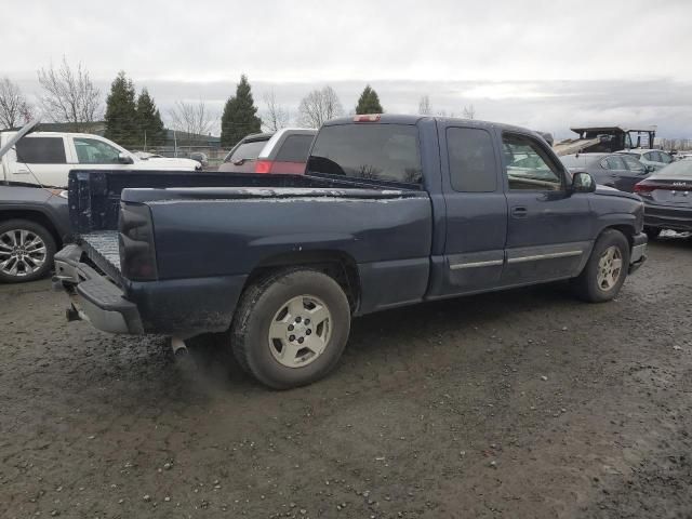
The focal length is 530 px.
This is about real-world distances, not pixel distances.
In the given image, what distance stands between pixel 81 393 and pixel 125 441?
2.56 ft

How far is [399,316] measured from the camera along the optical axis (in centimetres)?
508

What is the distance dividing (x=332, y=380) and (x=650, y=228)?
8623 mm

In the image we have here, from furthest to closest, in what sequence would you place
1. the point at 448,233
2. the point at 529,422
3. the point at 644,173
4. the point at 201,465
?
1. the point at 644,173
2. the point at 448,233
3. the point at 529,422
4. the point at 201,465

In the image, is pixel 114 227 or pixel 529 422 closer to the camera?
pixel 529 422

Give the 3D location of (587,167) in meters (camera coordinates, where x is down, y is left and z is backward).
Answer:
(-1.99, -5.19, -11.32)

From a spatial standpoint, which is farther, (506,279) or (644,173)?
(644,173)

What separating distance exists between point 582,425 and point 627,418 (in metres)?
0.33

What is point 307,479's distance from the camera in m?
2.61

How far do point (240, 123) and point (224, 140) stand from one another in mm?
1790

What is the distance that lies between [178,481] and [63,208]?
4.80 metres

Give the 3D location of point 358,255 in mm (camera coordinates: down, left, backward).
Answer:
(-26, -84, -3566)

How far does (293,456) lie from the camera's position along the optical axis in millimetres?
2791

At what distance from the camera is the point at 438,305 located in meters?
5.44

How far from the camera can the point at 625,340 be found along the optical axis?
4.59 meters

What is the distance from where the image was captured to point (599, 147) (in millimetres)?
21297

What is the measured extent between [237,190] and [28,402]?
189cm

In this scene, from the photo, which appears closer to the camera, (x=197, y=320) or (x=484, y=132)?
(x=197, y=320)

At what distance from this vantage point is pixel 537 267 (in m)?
4.77

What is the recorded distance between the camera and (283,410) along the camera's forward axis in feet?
10.7

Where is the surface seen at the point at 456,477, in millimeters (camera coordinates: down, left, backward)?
(1093, -556, -2643)

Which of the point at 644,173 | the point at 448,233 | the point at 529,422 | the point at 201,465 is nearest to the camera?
the point at 201,465

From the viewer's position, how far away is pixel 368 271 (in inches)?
144
